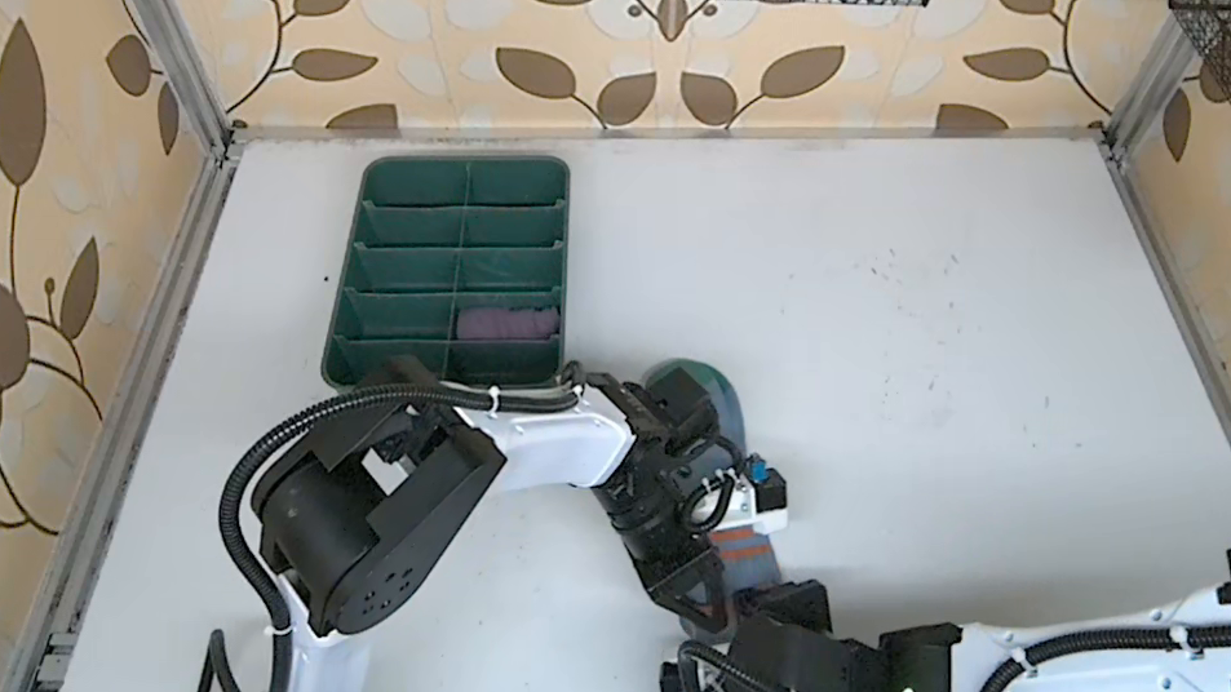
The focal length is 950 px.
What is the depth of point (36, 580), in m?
0.911
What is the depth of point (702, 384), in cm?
78.9
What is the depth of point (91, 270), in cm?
100.2
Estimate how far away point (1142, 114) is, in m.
1.202
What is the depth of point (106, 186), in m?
1.040
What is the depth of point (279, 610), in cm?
53.5
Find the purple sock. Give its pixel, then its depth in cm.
(472, 322), 98.0 cm
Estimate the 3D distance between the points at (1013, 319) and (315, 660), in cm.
81.9
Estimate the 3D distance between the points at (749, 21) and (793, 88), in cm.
11.9
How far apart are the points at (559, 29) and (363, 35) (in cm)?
23.5
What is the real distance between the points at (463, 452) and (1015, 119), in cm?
99.5
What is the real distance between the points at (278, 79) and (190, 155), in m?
0.158
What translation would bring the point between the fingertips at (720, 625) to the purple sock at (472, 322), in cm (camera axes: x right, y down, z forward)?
-23.9, -25.1, 14.8
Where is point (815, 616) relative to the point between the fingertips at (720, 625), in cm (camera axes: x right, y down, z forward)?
6.7, -3.9, -7.7
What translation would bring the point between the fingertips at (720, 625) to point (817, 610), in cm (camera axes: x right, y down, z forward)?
6.8, -4.4, -7.6
